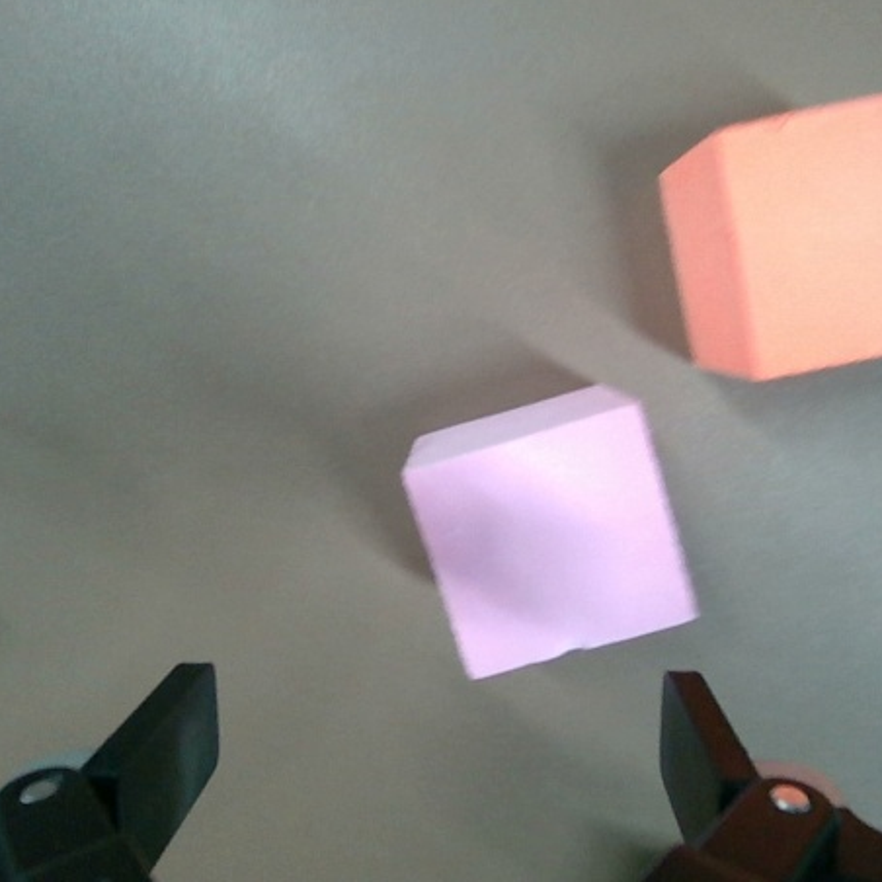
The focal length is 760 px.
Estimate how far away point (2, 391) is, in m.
0.245
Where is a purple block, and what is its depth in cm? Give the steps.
Pixel: (541, 502)
Opposite edges: (432, 562), (665, 497)
Span in the image = √((665 − 432)² + (562 − 497)²) = 242 px
Actual span ≈ 6.1 cm
Distance from the camera = focal length × actual span / span in the image = 760 × 6.1 / 242 = 19.2 cm
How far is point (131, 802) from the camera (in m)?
0.115
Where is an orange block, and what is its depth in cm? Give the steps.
Pixel: (822, 223)
Opposite edges: (806, 110), (855, 359)
Span in the image = √((855 − 806)² + (359 − 110)²) = 254 px
Actual span ≈ 6.0 cm
Distance from the camera = focal length × actual span / span in the image = 760 × 6.0 / 254 = 18.0 cm
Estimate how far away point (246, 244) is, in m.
0.240
